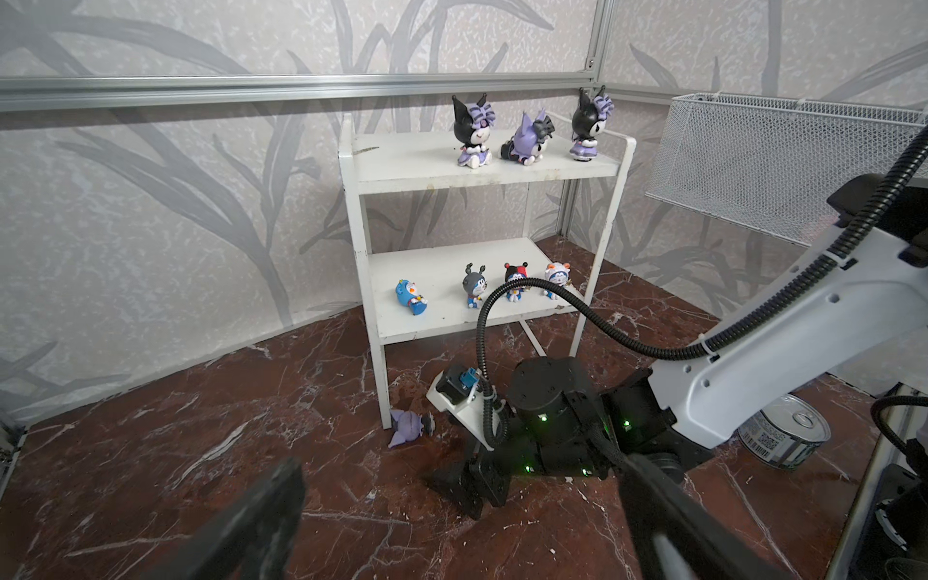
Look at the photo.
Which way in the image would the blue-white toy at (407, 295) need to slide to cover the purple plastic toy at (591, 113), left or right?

right

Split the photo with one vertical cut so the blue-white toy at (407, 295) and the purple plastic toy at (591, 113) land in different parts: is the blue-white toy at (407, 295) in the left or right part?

left

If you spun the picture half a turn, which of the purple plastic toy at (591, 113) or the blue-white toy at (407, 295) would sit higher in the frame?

the blue-white toy

